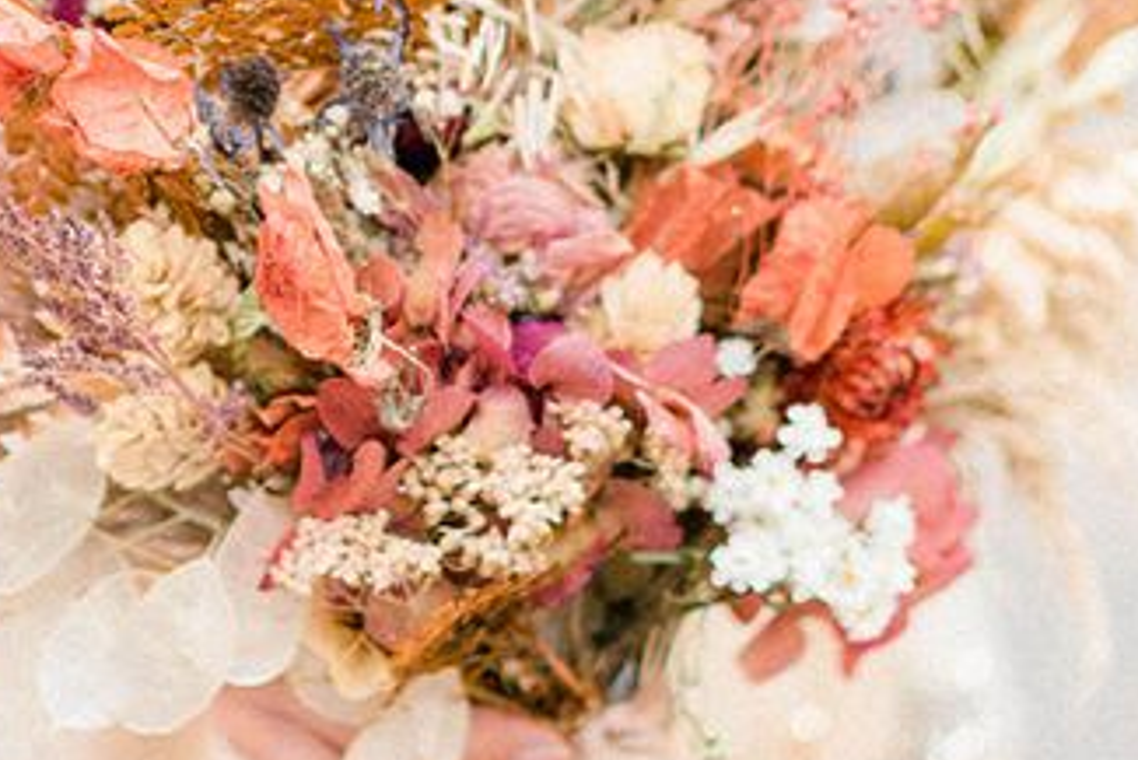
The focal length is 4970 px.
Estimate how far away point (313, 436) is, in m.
1.161
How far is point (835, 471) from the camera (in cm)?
121.4
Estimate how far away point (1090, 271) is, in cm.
123.5
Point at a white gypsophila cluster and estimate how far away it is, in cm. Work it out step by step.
Pixel: (810, 530)
Endpoints: (737, 460), (898, 614)
Size in pixels = sqrt((898 - 737)^2 + (614 - 460)^2) = 223 px
True size ≈ 5.3 cm
Depth = focal length * true size / size in pixels = 4970 * 5.3 / 223 = 118.1 cm
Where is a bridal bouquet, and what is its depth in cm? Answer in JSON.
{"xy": [288, 64], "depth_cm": 114.7}
